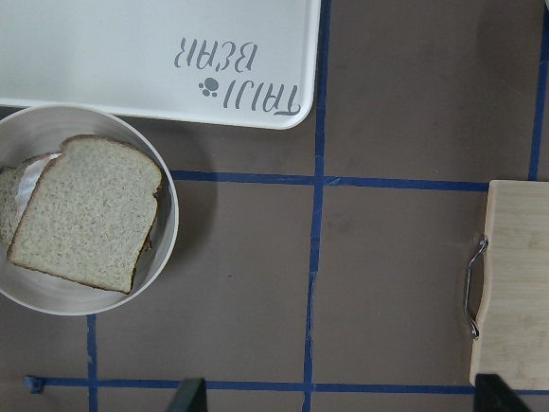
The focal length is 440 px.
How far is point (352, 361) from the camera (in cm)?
50.6
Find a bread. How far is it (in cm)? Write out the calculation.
Location: (89, 215)
Edge pixels: (66, 277), (112, 141)
Size in the image = sqrt((112 - 66)^2 + (277 - 141)^2) = 144 px
Real size: about 13.9 cm
Depth = focal length * real size / size in the image = 440 * 13.9 / 144 = 42.5 cm
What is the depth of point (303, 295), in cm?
49.3
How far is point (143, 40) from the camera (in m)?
0.448
